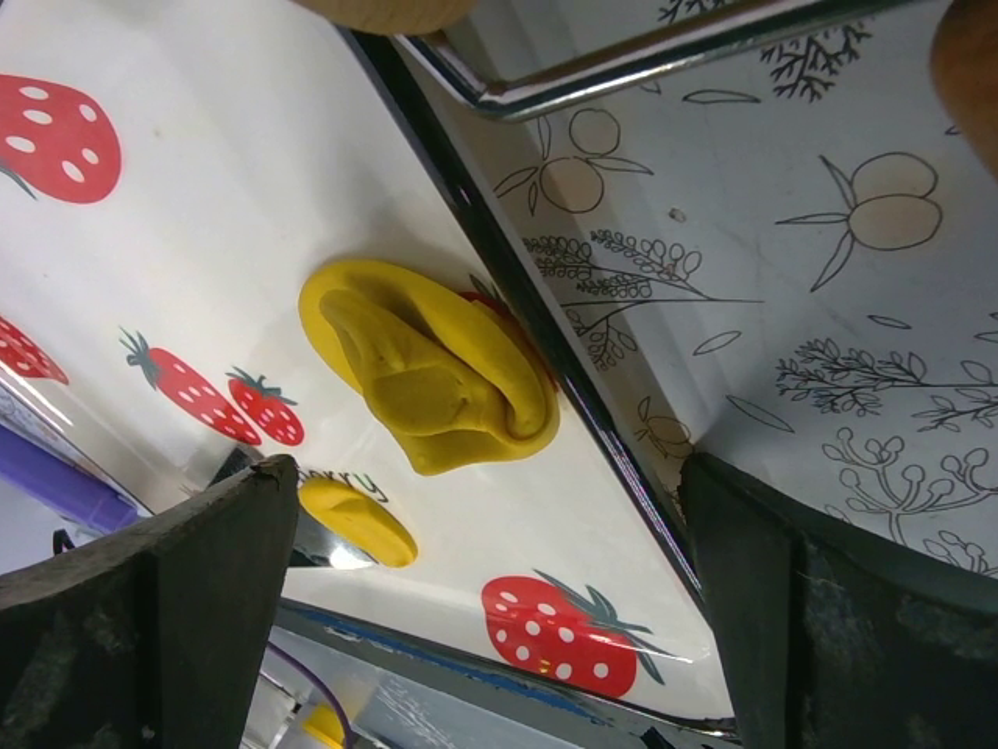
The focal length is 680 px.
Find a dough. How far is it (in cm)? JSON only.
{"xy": [434, 367], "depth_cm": 13.5}
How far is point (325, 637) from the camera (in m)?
0.505
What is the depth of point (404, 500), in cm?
23.5
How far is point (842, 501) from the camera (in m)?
0.135
